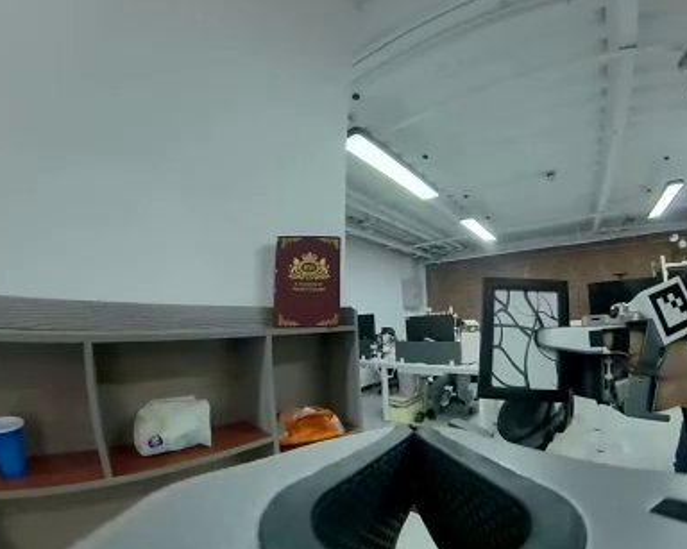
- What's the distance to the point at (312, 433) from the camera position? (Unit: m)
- Roughly 0.61 m.
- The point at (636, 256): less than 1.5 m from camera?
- No.
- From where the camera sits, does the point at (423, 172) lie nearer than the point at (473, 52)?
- No.
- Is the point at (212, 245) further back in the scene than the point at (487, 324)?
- Yes.
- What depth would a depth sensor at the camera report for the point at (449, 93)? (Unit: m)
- Roughly 1.83 m.
